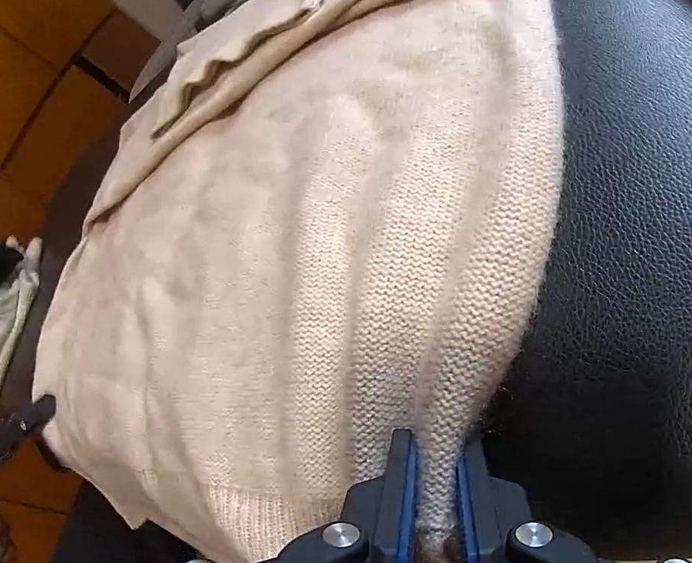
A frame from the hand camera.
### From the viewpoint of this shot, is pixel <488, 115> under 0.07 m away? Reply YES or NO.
NO

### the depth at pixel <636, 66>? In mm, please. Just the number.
130

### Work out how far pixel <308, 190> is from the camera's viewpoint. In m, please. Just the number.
0.193

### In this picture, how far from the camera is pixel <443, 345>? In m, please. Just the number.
0.116

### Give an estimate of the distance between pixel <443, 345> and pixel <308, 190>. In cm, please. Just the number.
10.3

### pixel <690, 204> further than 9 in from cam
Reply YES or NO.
NO

